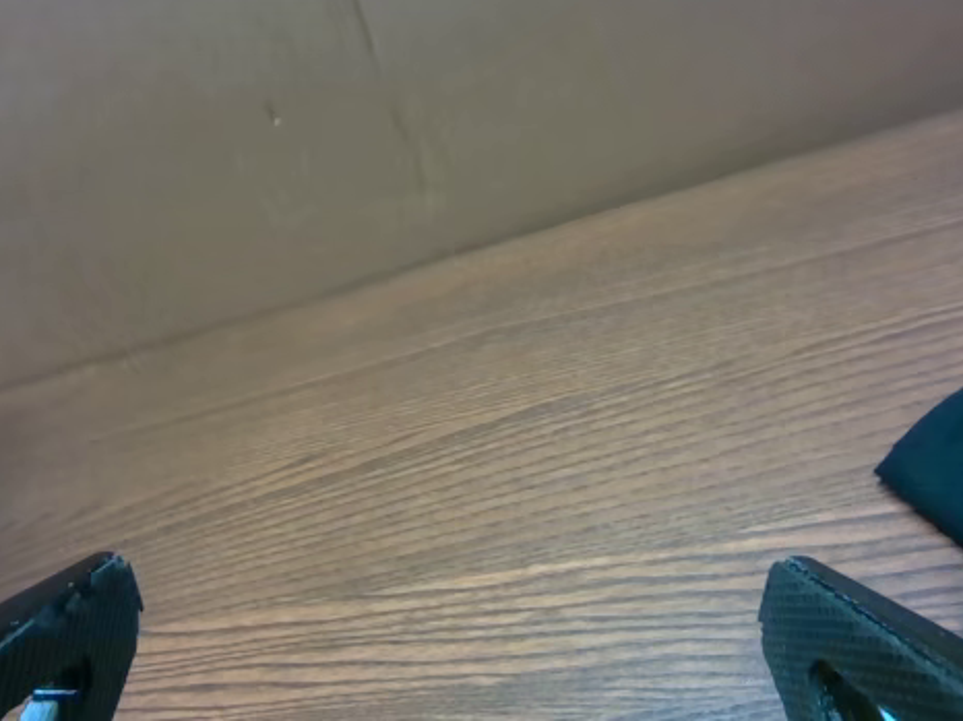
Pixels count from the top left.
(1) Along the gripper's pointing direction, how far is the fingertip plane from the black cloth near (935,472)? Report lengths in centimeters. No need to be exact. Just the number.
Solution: 15
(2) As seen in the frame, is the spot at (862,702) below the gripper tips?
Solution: yes
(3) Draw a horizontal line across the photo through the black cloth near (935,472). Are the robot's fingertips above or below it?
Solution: below
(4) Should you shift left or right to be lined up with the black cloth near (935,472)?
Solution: right
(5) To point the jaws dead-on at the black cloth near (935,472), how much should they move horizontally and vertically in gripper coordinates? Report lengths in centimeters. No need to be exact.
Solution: right: 19, down: 8
